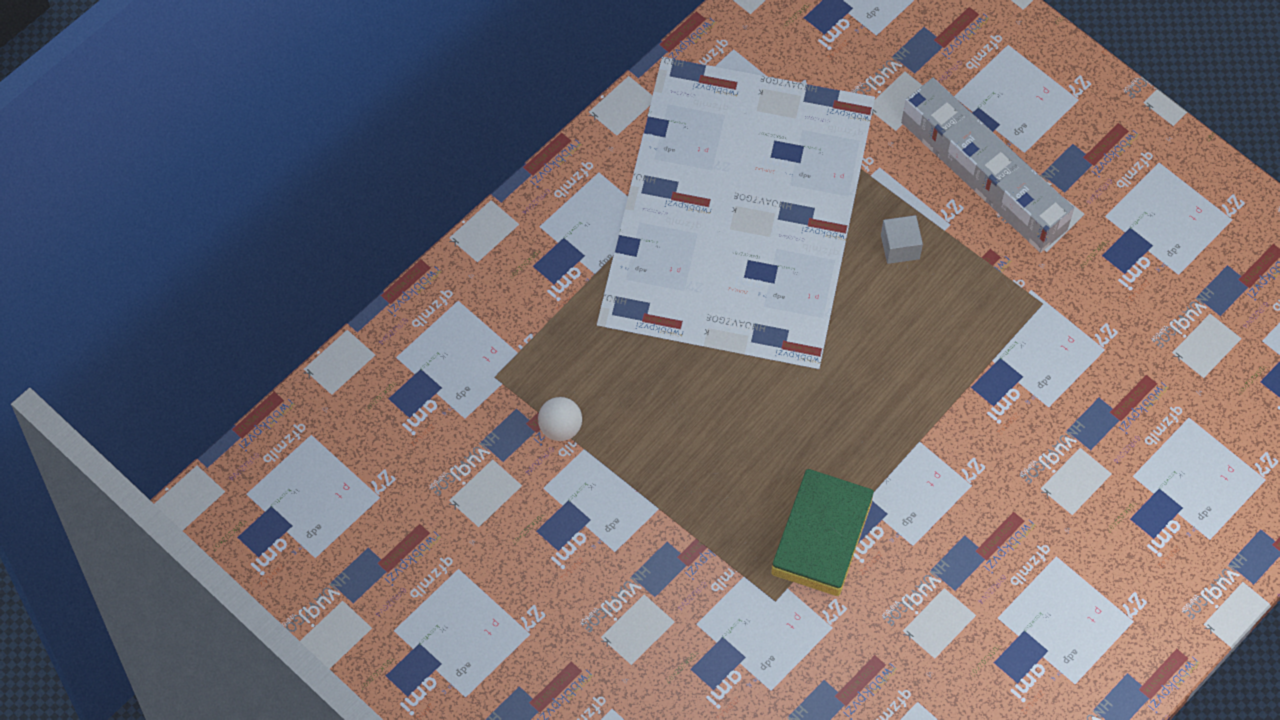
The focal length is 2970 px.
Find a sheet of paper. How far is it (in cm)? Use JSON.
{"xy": [738, 212], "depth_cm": 280.9}
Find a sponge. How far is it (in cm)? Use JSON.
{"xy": [822, 532], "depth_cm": 264.2}
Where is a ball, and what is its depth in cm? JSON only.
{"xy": [560, 419], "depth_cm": 267.3}
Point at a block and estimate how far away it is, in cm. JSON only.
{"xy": [901, 239], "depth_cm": 276.4}
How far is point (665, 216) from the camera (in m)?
2.806
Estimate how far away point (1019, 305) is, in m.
2.771
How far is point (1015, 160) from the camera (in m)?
2.787
